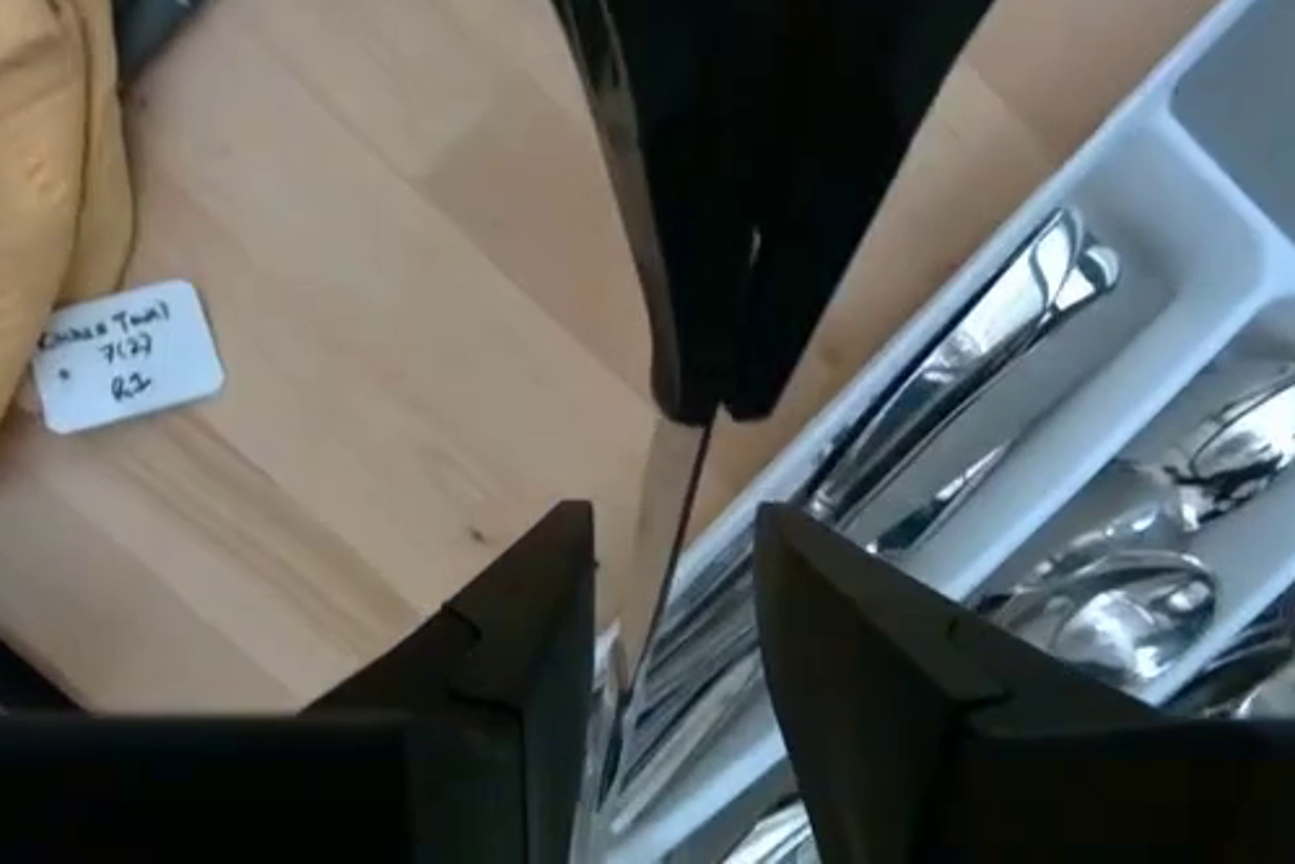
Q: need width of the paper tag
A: I'd estimate 3.6 cm.
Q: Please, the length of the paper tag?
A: It's 5.2 cm long.
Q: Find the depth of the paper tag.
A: 24.6 cm, roughly.
